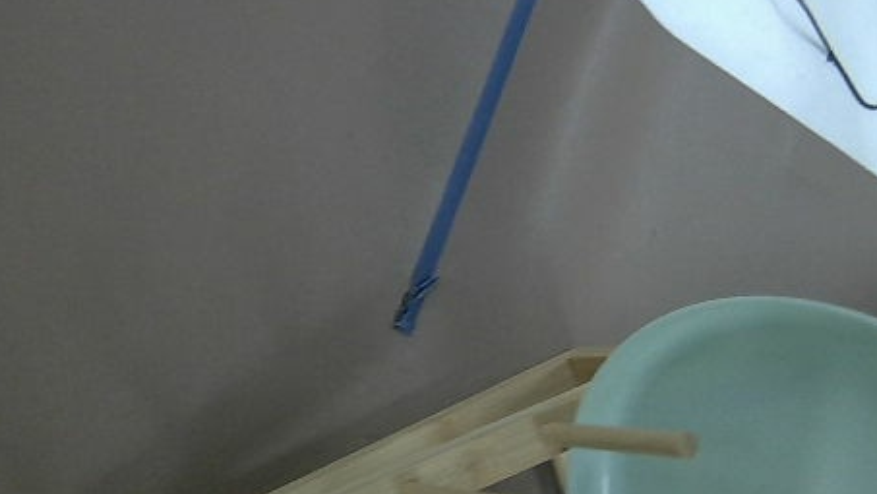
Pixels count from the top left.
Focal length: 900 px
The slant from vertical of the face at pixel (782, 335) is 48 deg.
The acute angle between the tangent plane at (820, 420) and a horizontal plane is 33 deg.
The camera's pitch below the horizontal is 64 deg.
